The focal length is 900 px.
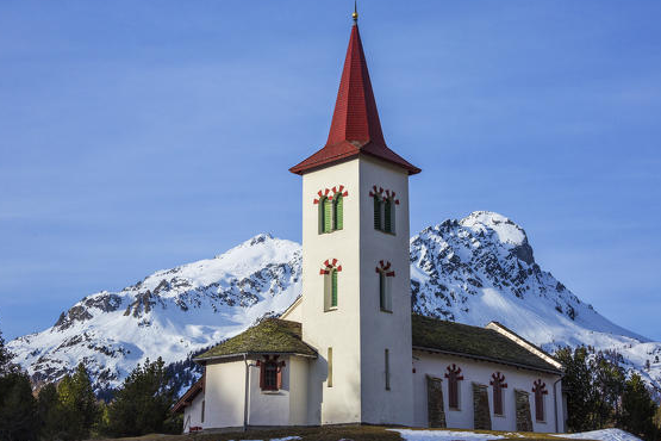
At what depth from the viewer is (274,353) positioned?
4594 centimetres

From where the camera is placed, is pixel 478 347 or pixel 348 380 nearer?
pixel 348 380

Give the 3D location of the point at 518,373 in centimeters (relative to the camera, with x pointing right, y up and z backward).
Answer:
(1212, -985, -5799)

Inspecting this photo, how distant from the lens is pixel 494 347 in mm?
58618

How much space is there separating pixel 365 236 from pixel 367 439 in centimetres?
1315

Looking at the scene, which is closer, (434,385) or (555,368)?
(434,385)

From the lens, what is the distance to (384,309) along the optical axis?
48092 mm

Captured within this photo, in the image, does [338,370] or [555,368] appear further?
[555,368]

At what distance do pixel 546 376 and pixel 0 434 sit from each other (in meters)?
34.8

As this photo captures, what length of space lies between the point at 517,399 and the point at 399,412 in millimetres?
12688

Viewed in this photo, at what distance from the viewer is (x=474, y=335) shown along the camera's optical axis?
5971cm

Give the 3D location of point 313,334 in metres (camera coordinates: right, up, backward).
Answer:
(-0.89, -6.09, -48.22)

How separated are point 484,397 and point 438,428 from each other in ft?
31.1

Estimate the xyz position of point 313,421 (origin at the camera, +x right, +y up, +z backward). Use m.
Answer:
(-0.86, -10.36, -46.50)

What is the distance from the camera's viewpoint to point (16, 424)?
172 feet

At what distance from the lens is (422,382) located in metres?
50.6

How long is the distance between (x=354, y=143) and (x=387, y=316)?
380 inches

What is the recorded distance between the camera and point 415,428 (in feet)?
141

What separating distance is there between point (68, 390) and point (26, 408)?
17.8 metres

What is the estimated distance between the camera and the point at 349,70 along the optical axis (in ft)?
174

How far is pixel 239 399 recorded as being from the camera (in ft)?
151
